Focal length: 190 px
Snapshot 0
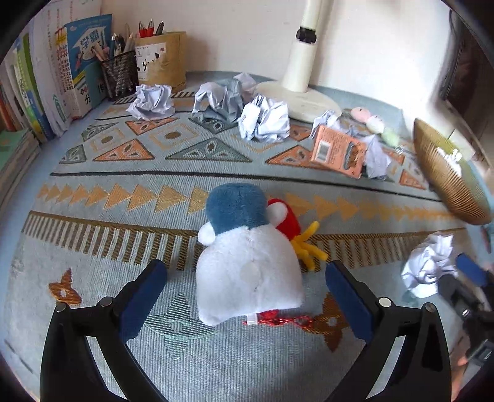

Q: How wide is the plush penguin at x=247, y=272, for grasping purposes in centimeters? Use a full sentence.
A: A gripper closing on the plush penguin at x=247, y=272 needs an opening of about 4.7 cm.
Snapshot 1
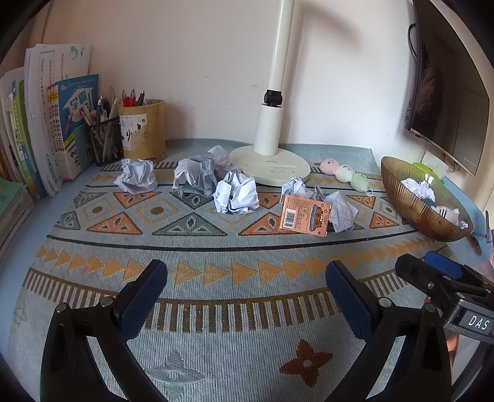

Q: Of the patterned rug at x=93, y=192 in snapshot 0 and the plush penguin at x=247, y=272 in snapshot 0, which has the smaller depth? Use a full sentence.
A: From the camera's viewpoint, the closer of the patterned rug at x=93, y=192 in snapshot 0 and the plush penguin at x=247, y=272 in snapshot 0 is the plush penguin.
